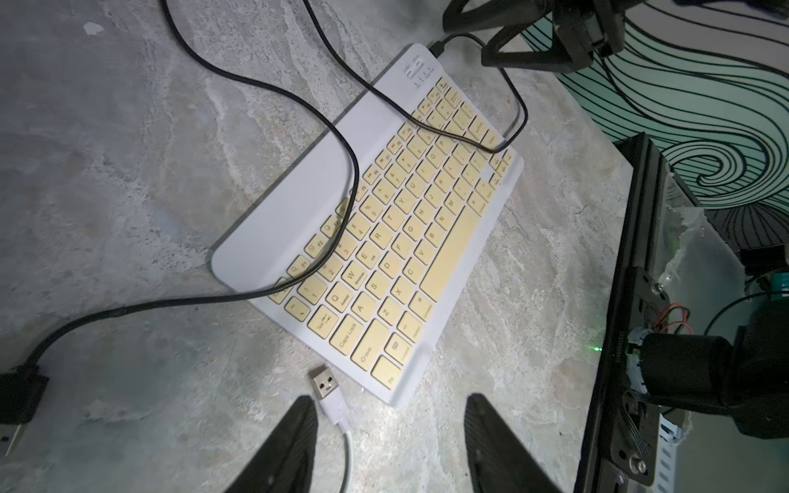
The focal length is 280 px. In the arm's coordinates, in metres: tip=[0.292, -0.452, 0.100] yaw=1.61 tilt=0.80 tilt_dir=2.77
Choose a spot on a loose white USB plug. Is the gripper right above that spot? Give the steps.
Loose white USB plug: at (328, 390)
Going straight down, the gripper lands at: (337, 371)
Offset right in the image ≈ -0.004 m
Offset up in the image ≈ -0.011 m
Image right, in the arm's axes = (cos(yaw), sin(yaw)) = (cos(1.61), sin(1.61)) = (-0.039, 0.999)
Image up, in the arm's axes = (-sin(yaw), cos(yaw)) = (-0.999, -0.039)
Move = offset right · image right + offset up · image up = -0.004 · (-0.039, 0.999) + (-0.011) · (-0.999, -0.039) = (0.011, -0.004) m
Goal = tip + move = (0.292, -0.452) + (0.011, -0.004) = (0.303, -0.456) m
Length of the move = √(0.011² + (-0.004)²) = 0.012 m
Lined up (within 0.02 m)? 0.012 < 0.02, so yes
